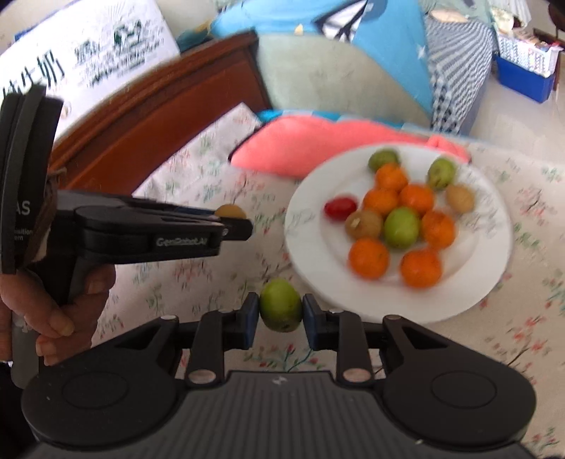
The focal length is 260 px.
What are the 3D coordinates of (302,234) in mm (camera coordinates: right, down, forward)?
(21, -3, 226)

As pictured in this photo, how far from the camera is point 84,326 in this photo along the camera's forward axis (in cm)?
12.5

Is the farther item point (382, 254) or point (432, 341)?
point (382, 254)

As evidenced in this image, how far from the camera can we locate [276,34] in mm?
359

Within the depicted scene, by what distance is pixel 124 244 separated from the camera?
0.101 metres

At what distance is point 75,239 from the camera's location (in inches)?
3.66

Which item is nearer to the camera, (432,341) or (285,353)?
(432,341)

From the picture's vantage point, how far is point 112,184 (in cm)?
33.8

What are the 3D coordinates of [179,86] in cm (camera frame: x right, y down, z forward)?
(-15.9, -24.3, 35.0)

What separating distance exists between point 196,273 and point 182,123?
0.271 metres

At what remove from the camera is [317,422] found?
42 millimetres

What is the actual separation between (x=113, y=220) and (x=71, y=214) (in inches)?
0.90

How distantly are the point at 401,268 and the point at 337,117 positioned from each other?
1.069 ft

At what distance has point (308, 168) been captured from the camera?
0.292 meters

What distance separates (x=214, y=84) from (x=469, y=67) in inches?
29.64

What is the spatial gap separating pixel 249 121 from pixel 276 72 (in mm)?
119

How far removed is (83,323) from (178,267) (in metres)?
0.145

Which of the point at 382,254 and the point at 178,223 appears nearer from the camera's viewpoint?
the point at 178,223

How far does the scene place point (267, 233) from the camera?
0.258 meters

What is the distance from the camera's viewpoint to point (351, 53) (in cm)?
30.8

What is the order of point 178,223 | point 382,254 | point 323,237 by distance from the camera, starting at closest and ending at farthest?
point 178,223 → point 382,254 → point 323,237

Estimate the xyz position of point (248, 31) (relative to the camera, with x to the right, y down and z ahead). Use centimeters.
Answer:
(-5.6, -38.1, 37.2)

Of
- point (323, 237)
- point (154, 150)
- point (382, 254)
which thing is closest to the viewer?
point (382, 254)
